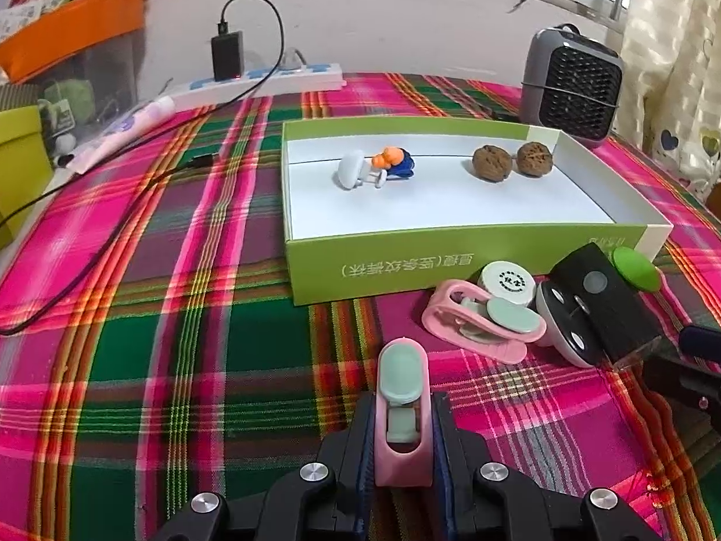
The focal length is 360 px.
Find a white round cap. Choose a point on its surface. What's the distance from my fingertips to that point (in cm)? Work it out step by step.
Where the fingertips would meet: at (400, 405), depth ~ 13.1 cm
White round cap: at (503, 280), depth ~ 15.6 cm
Ahead = object depth - fingertip depth = 15.6 - 13.1 = 2.5 cm
Right of the fingertips ~ 4.6 cm
Down from the fingertips ~ -4.9 cm
Total distance = sqrt(ahead**2 + right**2 + down**2) = sqrt(2.5**2 + 4.6**2 + (-4.9)**2) = 7.2 cm
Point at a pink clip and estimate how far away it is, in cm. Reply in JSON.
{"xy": [445, 314], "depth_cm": 14.6}
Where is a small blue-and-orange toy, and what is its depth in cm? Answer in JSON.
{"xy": [396, 162], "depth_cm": 22.5}
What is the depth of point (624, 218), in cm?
22.8
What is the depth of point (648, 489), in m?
0.111
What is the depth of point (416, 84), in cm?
44.9
